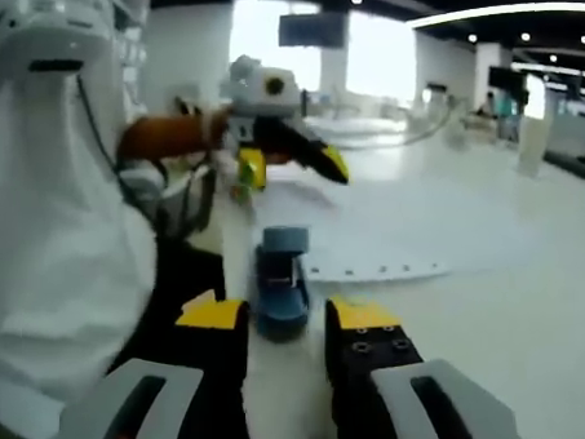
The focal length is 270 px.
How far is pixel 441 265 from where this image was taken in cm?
19.0

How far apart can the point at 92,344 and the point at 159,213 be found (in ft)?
1.740

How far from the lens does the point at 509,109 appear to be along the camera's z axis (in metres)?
2.912

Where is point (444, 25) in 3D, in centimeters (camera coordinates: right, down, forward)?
(333.7, -392.2, 405.3)

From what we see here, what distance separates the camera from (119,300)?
231mm

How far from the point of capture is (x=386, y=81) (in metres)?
4.559

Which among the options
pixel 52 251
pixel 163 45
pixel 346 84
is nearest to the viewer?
pixel 52 251

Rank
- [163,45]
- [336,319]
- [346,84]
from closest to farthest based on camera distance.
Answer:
1. [336,319]
2. [163,45]
3. [346,84]

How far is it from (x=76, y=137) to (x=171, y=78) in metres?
4.456

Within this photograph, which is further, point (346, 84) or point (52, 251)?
point (346, 84)

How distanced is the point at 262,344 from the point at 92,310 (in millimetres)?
186

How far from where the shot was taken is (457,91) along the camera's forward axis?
466.5 cm

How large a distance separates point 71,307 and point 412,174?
18.61 inches

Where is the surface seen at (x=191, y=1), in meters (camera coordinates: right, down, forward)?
(-1.663, -3.520, 3.239)

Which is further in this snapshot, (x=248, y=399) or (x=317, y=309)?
(x=317, y=309)

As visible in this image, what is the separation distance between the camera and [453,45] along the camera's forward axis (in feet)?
14.017

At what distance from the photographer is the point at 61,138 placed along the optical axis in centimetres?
20.8

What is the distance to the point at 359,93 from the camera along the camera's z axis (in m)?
4.538

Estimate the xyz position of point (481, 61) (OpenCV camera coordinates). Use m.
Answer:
(4.286, -3.270, 4.267)

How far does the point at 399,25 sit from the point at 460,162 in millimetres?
5415

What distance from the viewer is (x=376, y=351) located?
75 millimetres

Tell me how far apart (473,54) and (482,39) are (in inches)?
19.64
